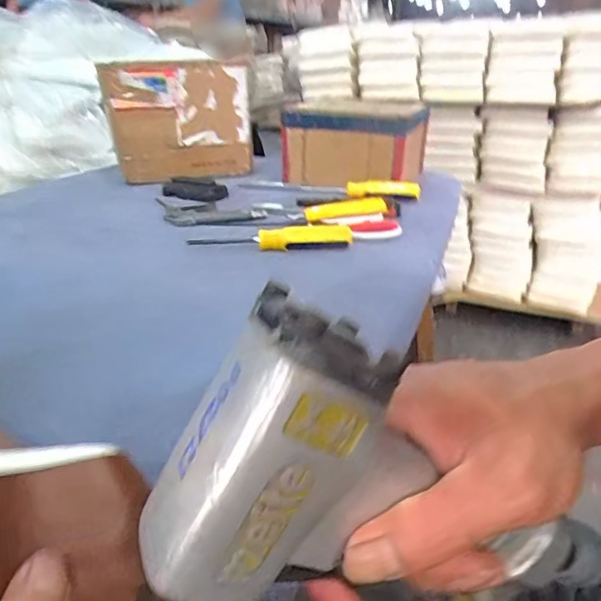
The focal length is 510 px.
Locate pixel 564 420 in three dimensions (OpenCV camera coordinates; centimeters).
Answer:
(9.6, 4.4, 18.7)

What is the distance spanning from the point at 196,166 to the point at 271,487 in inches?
33.58

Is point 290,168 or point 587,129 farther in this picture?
point 587,129

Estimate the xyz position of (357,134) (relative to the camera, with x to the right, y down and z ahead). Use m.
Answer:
(0.093, -0.270, 0.839)

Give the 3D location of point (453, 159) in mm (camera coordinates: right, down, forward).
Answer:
(519, -477, 1742)

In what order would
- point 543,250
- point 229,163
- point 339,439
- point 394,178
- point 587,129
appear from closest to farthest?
point 339,439 → point 394,178 → point 229,163 → point 587,129 → point 543,250

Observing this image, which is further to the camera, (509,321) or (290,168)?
(509,321)

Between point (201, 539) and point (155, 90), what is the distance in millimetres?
865

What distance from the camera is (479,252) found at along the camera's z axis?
1902 mm

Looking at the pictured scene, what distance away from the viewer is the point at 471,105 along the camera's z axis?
1637 mm

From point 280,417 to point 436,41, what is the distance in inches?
68.92

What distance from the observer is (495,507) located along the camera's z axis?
166 millimetres

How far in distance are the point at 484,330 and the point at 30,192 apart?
5.279 feet

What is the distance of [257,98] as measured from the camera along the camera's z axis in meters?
2.408

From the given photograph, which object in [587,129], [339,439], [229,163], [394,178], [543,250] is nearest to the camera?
[339,439]

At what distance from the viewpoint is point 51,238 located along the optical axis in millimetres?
644

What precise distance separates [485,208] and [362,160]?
3.725 ft

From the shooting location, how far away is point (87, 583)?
0.585 ft

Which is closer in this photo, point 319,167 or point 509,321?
point 319,167

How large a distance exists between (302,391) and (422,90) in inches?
66.82

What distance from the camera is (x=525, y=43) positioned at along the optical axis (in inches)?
59.56

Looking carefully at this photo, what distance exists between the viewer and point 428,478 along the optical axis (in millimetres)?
179

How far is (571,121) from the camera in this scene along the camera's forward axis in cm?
157.2
